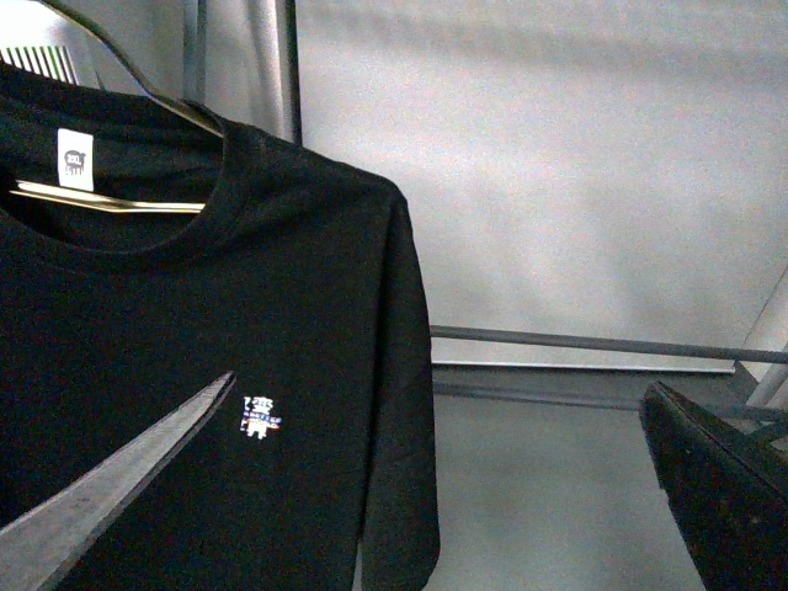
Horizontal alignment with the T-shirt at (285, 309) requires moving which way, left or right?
Left.
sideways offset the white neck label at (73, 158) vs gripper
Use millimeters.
Left by 190 millimeters.
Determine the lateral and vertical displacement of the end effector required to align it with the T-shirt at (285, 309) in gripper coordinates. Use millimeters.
Left by 82 millimeters and down by 100 millimeters.
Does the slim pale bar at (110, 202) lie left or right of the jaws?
Left.
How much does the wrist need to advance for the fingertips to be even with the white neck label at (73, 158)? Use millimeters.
About 199 millimeters.
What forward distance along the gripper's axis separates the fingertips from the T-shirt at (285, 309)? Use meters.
About 0.201 meters.
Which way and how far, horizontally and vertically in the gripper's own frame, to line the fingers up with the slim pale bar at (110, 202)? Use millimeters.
Left by 174 millimeters and down by 24 millimeters.
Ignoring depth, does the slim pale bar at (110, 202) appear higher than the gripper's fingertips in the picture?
Yes.
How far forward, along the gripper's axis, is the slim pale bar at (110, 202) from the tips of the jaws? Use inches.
About 7.7 inches.
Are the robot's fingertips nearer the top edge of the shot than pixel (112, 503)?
Yes.
